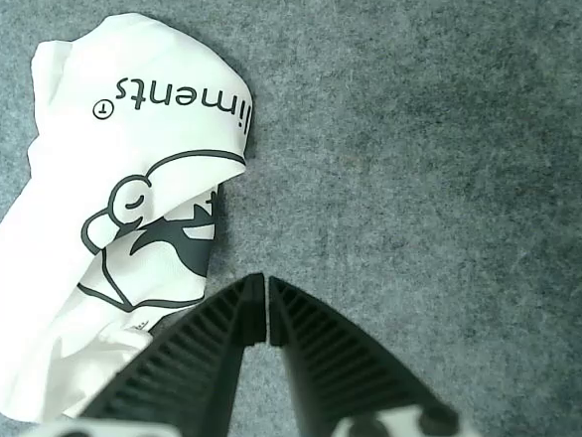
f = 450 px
Distance of the white shirt at [113, 200] from the lens in cm? Number only. 22.7
How far does the surface at [311, 163] lie from the point of view of this shot in cm? Number only. 26.6
The surface at [268, 234] further away than the surface at [157, 385]? yes
How much distance separates the camera from the surface at [182, 133] in cm? Number only. 24.2
In three-dimensional space, how far apart are the surface at [333, 167] and the white shirt at [113, 200] in cm? Number only. 12.3
Say the depth of the surface at [1, 69]. In cm, please. Number only. 29.0
In this picture, how far from the camera is the surface at [333, 167] in cm? Number only. 26.5
What distance separates the surface at [75, 355] from the camera in cm? Number only. 23.6
